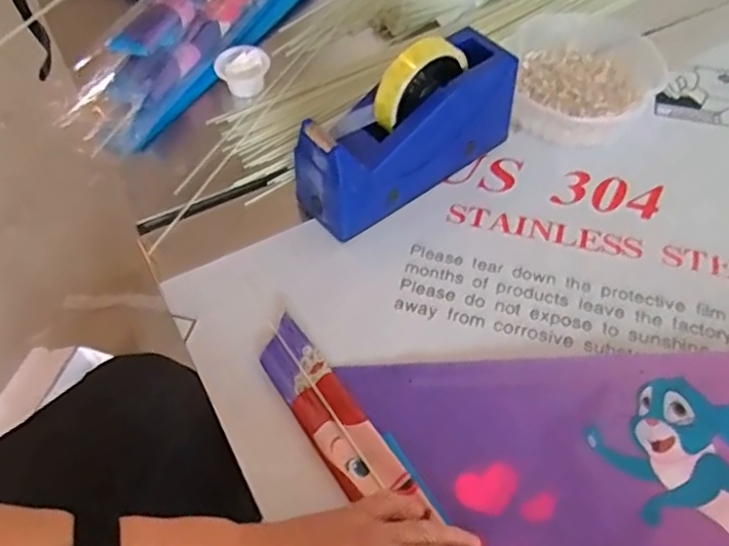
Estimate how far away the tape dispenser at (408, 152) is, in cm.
56.7
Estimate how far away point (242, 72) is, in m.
0.660
